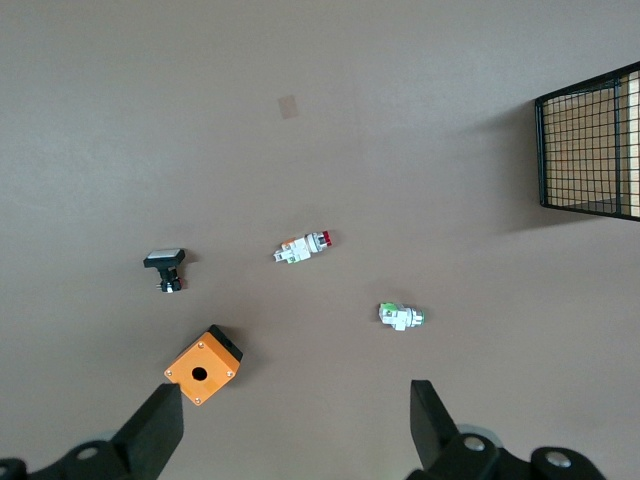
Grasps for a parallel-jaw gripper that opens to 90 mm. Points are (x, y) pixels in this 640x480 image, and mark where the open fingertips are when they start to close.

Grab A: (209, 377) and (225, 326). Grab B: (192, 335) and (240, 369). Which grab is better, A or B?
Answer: B

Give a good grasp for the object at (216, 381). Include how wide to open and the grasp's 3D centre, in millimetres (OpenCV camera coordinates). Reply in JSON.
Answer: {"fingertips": [[190, 336], [239, 371]], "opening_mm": 90, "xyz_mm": [-161, 165, 580]}

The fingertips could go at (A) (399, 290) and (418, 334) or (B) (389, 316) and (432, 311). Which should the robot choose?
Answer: A

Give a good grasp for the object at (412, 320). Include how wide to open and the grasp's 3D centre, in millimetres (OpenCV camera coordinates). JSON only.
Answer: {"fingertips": [[402, 291], [403, 334]], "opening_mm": 71, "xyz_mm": [123, 106, 596]}

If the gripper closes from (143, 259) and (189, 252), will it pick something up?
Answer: Yes

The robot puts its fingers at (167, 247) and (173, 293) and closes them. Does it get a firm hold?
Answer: Yes

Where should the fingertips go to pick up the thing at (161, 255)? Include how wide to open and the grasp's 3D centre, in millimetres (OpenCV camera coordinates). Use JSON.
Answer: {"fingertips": [[146, 271], [192, 255]], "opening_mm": 75, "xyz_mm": [-229, 28, 576]}

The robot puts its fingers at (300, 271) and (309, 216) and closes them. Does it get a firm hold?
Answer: Yes

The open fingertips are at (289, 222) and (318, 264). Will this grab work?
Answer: Yes

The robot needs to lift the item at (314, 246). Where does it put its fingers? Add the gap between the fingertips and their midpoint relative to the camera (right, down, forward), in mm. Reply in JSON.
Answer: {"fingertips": [[296, 230], [309, 260]], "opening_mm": 50, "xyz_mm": [-30, 2, 573]}

